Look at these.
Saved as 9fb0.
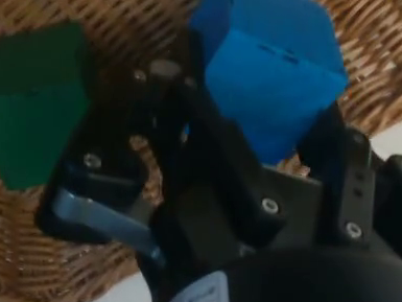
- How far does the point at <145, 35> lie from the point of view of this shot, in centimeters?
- It's about 29.8 centimetres away.
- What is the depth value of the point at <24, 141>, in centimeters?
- That's 26.0 centimetres.
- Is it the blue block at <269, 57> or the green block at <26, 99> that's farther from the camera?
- The green block is farther.
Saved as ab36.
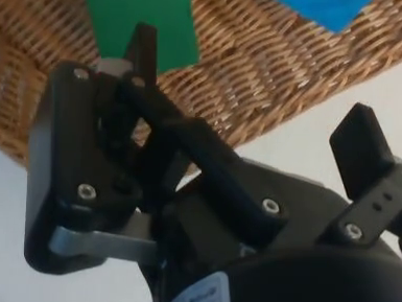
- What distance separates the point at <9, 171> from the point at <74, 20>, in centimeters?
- About 14.8 centimetres.
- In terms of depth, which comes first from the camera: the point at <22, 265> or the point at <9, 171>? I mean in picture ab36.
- The point at <9, 171>, it seems.
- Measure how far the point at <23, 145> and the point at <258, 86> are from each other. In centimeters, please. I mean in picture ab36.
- 13.9 centimetres or so.
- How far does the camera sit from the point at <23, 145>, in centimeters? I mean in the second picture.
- That's 35.6 centimetres.
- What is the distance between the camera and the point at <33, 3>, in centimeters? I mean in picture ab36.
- Estimated at 34.8 centimetres.
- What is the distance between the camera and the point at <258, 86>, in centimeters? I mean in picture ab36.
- Estimated at 36.9 centimetres.
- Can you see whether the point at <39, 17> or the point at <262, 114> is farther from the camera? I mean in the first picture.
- The point at <39, 17> is the more distant one.
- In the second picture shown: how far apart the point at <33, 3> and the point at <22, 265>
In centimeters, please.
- About 26.0 centimetres.
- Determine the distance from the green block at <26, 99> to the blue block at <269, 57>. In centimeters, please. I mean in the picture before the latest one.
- Straight line: 9.8 centimetres.
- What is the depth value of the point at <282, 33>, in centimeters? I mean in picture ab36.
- Maybe 37.2 centimetres.
